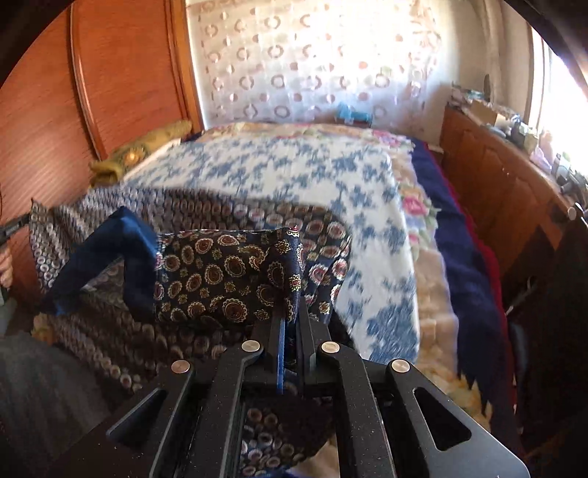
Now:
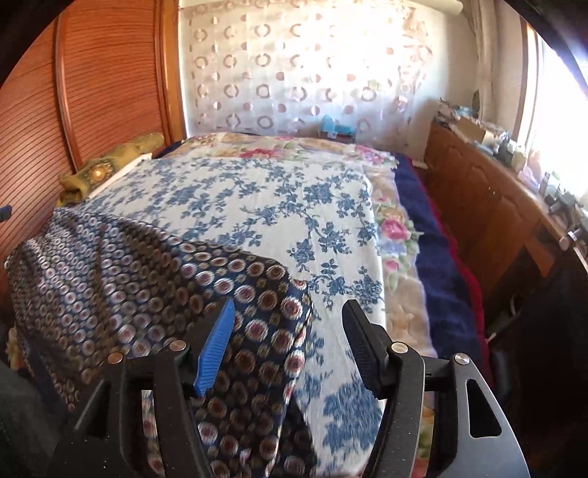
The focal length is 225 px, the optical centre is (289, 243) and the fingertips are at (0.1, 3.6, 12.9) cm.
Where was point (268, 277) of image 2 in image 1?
[313, 212]
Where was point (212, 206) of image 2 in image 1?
[250, 176]
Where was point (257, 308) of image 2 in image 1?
[305, 233]
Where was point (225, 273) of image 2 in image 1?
[274, 212]
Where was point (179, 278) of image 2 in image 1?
[231, 219]
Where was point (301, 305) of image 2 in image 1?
[343, 229]
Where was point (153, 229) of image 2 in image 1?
[202, 190]
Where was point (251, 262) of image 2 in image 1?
[297, 205]
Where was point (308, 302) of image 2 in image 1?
[348, 231]
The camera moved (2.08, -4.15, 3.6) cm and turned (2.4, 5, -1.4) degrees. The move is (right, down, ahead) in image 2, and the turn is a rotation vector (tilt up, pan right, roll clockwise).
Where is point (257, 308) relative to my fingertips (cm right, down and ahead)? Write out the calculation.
Same point in image 1: (305, 233)
Lens distortion: small
Without the rotation = (305, 233) rotated by (-2.4, -5, 1.4) degrees = (285, 243)
Disparity in y = 243 - 308 = -65 px
Pixels from centre = 243 - 243 = 0 px
Depth = (focal length · move down - pixels from centre · move ahead) / disparity = (225 · (-4.15) - 0 · 3.6) / (-65) = (-933.75 - 0) / (-65) = -933.75 / (-65) = 14.4 cm
Right of the camera = (x - centre x) · depth / focal length = (257 - 289) · 14.4 / 225 = -2.0 cm
Down from the camera = (y - centre y) · depth / focal length = (308 - 243) · 14.4 / 225 = 4.2 cm
From the fingertips = (right, down, depth) - fingertips = (-2.0, 4.2, 14.4) - (0.1, 3.6, 12.9) = (-2.1, 0.6, 1.5) cm
If I closed now, would that point be between the fingertips? maybe
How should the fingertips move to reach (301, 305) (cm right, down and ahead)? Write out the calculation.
Same point in image 1: (343, 229)
Lens distortion: small
Without the rotation = (343, 229) rotated by (-2.4, -5, 1.4) degrees = (323, 240)
Disparity in y = 240 - 305 = -65 px
Pixels from centre = 240 - 243 = -3 px
Depth = (focal length · move down - pixels from centre · move ahead) / disparity = (225 · (-4.15) - (-3) · 3.6) / (-65) = (-933.75 - (-10.8)) / (-65) = -922.95 / (-65) = 14.2 cm
Right of the camera = (x - centre x) · depth / focal length = (301 - 289) · 14.2 / 225 = 0.8 cm
Down from the camera = (y - centre y) · depth / focal length = (305 - 243) · 14.2 / 225 = 3.9 cm
From the fingertips = (right, down, depth) - fingertips = (0.8, 3.9, 14.2) - (0.1, 3.6, 12.9) = (0.7, 0.3, 1.3) cm
If I closed now, would that point be between the fingertips? maybe
